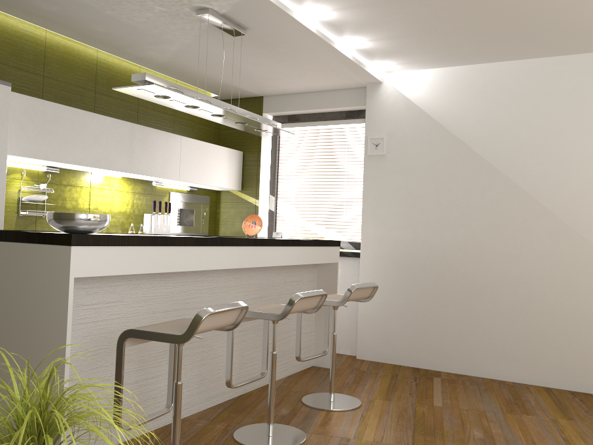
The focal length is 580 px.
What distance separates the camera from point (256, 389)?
437 centimetres

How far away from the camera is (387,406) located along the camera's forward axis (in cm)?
407

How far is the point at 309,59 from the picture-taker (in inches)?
195

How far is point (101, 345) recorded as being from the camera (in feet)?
9.90

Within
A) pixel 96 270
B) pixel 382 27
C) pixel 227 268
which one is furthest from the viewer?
pixel 382 27

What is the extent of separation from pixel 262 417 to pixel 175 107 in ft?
6.89

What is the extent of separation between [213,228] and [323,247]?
203cm

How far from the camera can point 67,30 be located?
4439 millimetres

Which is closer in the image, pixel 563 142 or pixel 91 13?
pixel 91 13

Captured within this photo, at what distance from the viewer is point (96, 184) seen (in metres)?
5.03

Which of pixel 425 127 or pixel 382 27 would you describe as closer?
pixel 382 27

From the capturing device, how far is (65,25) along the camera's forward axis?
14.2 ft

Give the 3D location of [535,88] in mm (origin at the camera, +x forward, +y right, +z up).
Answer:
(4929, 2025, 1137)

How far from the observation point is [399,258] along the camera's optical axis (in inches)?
214

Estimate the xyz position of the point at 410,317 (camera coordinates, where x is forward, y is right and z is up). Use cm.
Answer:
(537, 105, -87)

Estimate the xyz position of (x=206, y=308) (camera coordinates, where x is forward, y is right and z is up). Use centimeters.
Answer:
(240, -37, -36)

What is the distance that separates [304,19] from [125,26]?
4.38 ft

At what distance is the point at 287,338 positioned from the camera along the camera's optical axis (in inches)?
188

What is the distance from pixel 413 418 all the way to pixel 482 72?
3.05 m

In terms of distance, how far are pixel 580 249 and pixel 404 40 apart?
2210 millimetres

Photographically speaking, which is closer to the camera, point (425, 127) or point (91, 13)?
point (91, 13)

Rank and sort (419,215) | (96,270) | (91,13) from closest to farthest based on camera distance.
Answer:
(96,270), (91,13), (419,215)

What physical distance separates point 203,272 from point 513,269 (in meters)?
2.73
